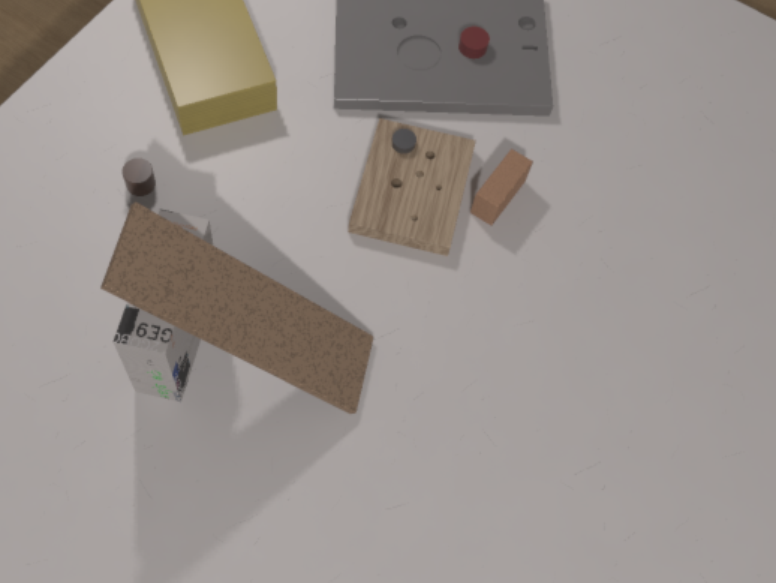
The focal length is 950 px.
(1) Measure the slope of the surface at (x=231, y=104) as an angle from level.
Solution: 90°
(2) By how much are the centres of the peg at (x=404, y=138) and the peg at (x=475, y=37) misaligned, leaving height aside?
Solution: 14.1 cm
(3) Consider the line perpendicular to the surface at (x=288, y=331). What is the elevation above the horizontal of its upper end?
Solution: 53°
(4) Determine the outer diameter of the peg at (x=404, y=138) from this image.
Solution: 2.3 cm
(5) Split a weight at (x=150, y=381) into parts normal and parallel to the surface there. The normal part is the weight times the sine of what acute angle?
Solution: 0°
